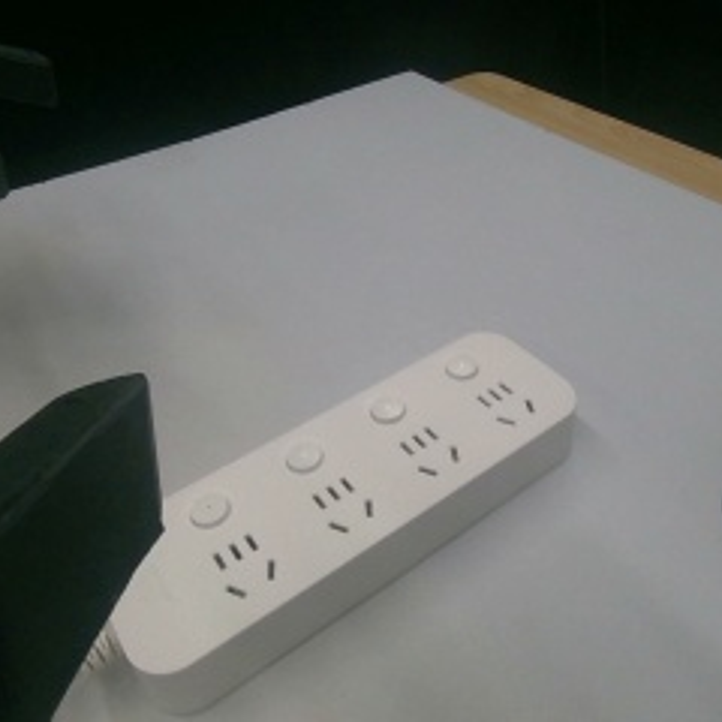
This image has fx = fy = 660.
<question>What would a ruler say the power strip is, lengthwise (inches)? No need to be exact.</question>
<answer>Approximately 8 inches</answer>
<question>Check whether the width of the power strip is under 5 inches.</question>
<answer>Yes</answer>
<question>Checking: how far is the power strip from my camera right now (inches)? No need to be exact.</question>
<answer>Approximately 10 inches</answer>
